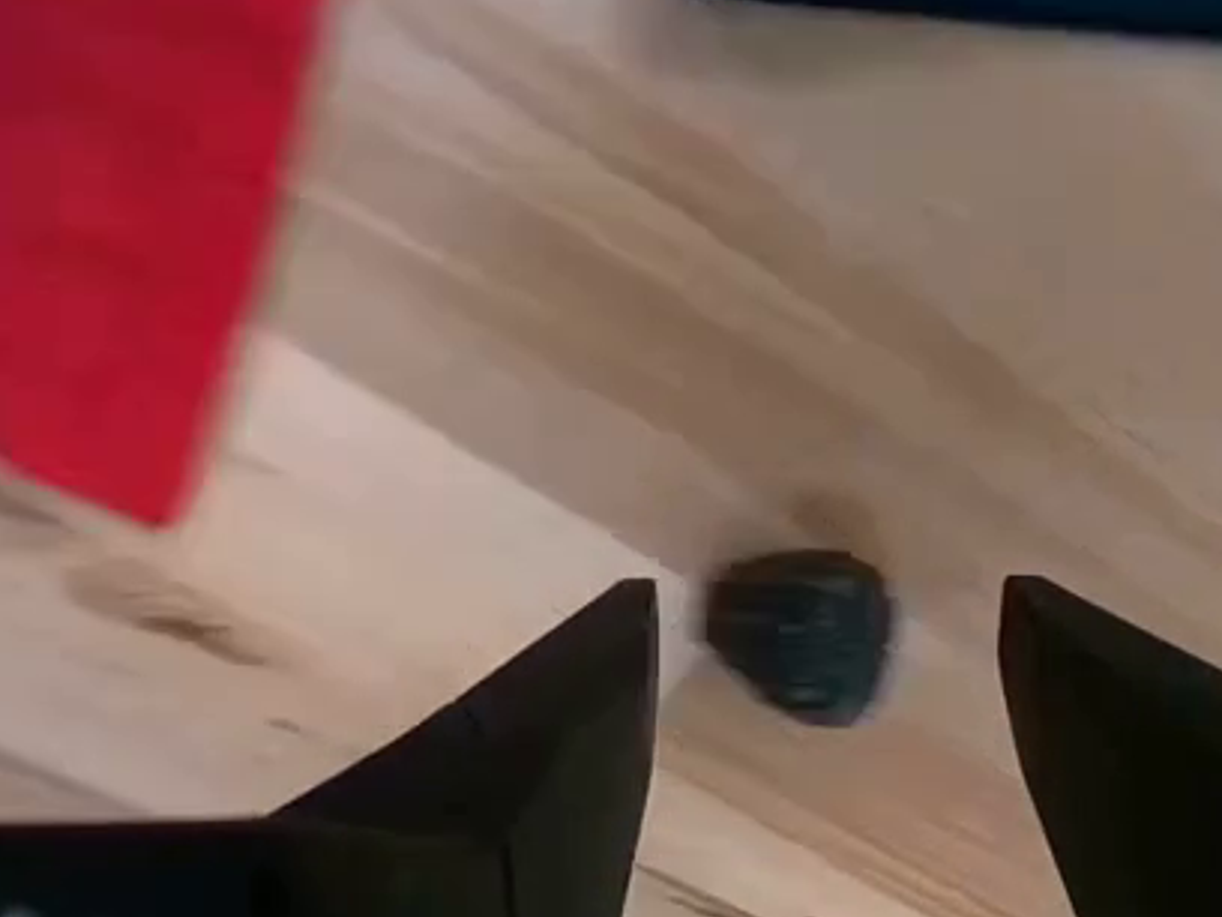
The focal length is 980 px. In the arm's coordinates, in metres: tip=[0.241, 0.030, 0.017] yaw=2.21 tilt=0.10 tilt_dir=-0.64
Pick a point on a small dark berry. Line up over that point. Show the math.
Small dark berry: pixel (801, 630)
Spot straight below the gripper: (846, 510)
Error right in the picture ≈ -0.005 m
Error up in the picture ≈ -0.012 m
Picture right, in the arm's axes = (cos(yaw), sin(yaw)) = (cos(2.21), sin(2.21)) = (-0.597, 0.803)
Picture up, in the arm's axes = (-sin(yaw), cos(yaw)) = (-0.803, -0.597)
Move = error right × picture right + error up × picture up = -0.005 × (-0.597, 0.803) + (-0.012) × (-0.803, -0.597) = (0.013, 0.003) m
Goal = tip + move = (0.241, 0.030) + (0.013, 0.003) = (0.254, 0.033) m
Length of the move = √(0.013² + 0.003²) = 0.013 m
Lined up to begin with (within 0.02 m)? 0.013 < 0.02, so yes
